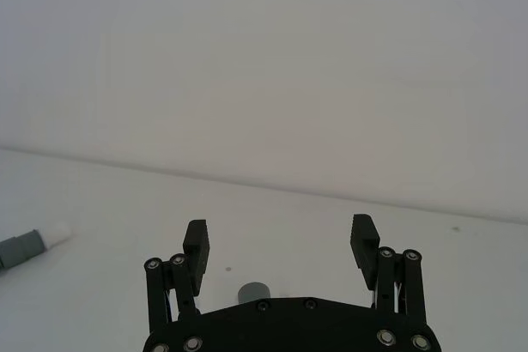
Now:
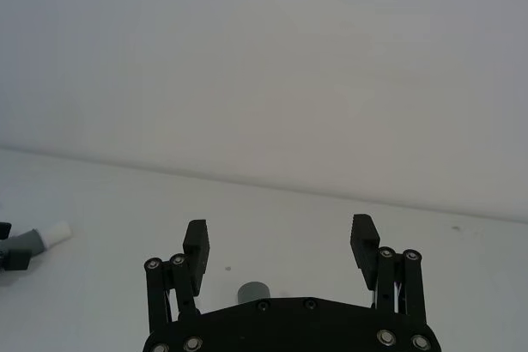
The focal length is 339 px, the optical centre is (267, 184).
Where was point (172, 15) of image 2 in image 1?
[172, 16]
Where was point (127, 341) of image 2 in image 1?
[126, 340]
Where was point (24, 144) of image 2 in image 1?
[24, 145]
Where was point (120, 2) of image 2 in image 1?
[120, 3]
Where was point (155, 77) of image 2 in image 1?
[155, 78]
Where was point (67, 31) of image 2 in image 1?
[67, 32]
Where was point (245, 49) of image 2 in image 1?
[244, 49]
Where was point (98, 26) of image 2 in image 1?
[98, 27]
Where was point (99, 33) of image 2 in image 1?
[99, 34]
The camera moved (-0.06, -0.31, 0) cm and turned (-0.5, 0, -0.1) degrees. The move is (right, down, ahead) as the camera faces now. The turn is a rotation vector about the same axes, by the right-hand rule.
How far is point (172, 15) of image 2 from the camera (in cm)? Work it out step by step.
In image 1: (172, 16)
Lens distortion: small
With the camera's turn undone = (172, 16) rotated by (0.5, 0, 0.1) degrees = (172, 12)
Parallax in y = 12 − 15 = -3 px, too small to triangulate
Depth by eye ≈ 38.8 cm
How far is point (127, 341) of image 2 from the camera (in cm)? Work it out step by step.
In image 1: (126, 340)
Lens distortion: small
With the camera's turn undone = (126, 340) rotated by (0.5, 0, 0.1) degrees = (126, 336)
Parallax in y = 336 − 341 = -5 px, too small to triangulate
Depth by eye ≈ 27.2 cm
